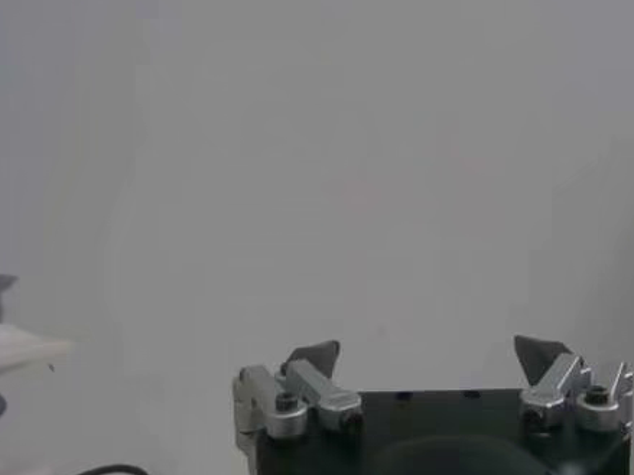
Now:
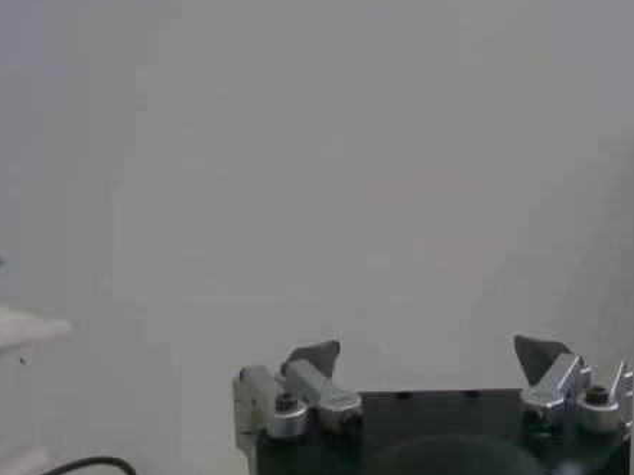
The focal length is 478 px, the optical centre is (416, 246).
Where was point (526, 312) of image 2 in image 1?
[550, 331]
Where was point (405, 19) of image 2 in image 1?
[427, 32]
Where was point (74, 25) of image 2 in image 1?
[107, 45]
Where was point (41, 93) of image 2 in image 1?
[75, 111]
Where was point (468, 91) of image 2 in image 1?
[491, 103]
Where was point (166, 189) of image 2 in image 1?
[190, 203]
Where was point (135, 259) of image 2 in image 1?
[158, 271]
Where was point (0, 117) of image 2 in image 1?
[38, 135]
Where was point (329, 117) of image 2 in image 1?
[350, 131]
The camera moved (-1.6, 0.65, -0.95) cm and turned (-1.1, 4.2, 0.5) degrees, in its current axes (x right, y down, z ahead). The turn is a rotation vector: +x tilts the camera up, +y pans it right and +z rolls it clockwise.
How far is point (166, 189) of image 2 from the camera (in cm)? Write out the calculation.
Match in image 1: (190, 203)
Lens distortion: small
With the camera's turn undone = (190, 203) rotated by (1.1, -4.2, -0.5) degrees = (145, 194)
Disparity in x = 145 − 166 = -21 px
Pixels from centre = 145 − 416 = -271 px
Depth = (focal length × move right − pixels from centre × move ahead) ÷ disparity = (478 × (-1.6) − (-271) × (-0.95)) ÷ (-21) = (-764.8 − 257.45) ÷ (-21) = -1022.25 ÷ (-21) = 48.7 cm
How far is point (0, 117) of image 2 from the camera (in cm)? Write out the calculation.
Match in image 1: (38, 135)
Lens distortion: small
With the camera's turn undone = (38, 135) rotated by (1.1, -4.2, -0.5) degrees = (-26, 121)
Disparity in x = -26 − 0 = -26 px
Pixels from centre = -26 − 416 = -442 px
Depth = (focal length × move right − pixels from centre × move ahead) ÷ disparity = (478 × (-1.6) − (-442) × (-0.95)) ÷ (-26) = (-764.8 − 419.9) ÷ (-26) = -1184.7 ÷ (-26) = 45.6 cm
